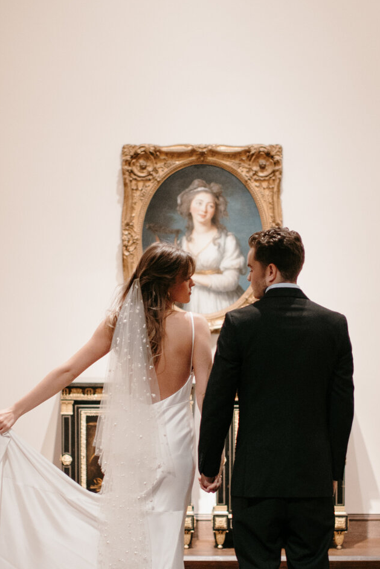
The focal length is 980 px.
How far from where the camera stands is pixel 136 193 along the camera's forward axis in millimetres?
7202

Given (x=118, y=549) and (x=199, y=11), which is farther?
(x=199, y=11)

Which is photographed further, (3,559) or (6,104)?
(6,104)

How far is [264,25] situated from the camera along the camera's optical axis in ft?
23.9

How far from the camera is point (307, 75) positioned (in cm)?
726

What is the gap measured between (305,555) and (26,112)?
4.28 metres

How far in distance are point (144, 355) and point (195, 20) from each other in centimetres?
366

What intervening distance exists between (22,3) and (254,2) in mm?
1700

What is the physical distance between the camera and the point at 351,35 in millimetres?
7255

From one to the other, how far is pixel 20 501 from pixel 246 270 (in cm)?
306

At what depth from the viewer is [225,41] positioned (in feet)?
23.9

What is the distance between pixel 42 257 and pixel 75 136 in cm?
93

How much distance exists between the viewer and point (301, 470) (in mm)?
4098

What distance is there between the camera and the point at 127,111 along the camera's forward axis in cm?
727

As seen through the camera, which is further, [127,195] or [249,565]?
[127,195]

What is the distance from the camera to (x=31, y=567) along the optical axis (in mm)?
4497

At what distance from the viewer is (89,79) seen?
727cm

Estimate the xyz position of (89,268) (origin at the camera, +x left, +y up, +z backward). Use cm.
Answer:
(75, 11, -726)

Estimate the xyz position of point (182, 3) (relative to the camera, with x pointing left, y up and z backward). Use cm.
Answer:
(6, 206, -728)

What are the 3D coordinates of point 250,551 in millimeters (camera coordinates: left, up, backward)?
(-261, -1156, -4182)

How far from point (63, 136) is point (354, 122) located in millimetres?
2144
